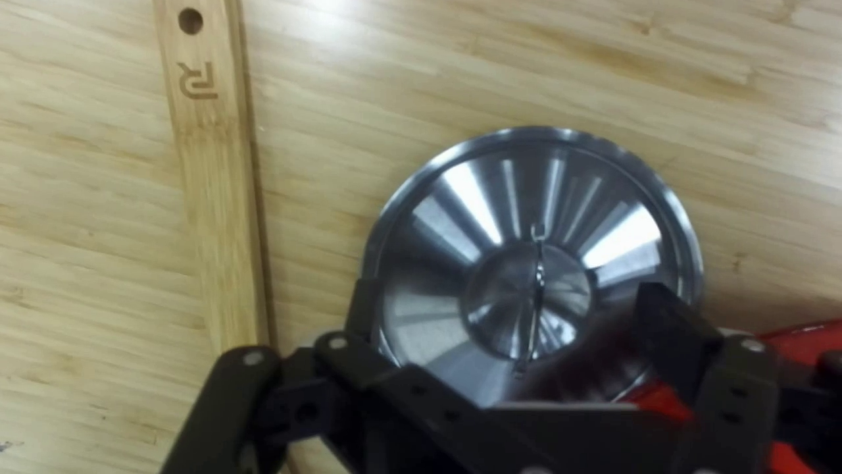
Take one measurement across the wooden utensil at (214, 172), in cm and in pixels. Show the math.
Physical size ≈ 2.4 cm
Edges: (182, 177), (255, 167)
Size in the image = √((255 - 182)² + (177 - 167)²) = 74 px
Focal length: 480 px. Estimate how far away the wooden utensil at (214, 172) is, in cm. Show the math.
Depth = focal length · physical size / size in the image = 480 · 2.4 / 74 = 15.6 cm
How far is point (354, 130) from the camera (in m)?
0.164
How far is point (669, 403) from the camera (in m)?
0.160
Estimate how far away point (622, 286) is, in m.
0.165
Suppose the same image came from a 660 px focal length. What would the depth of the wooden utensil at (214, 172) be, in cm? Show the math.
Depth = focal length · physical size / size in the image = 660 · 2.4 / 74 = 21.4 cm
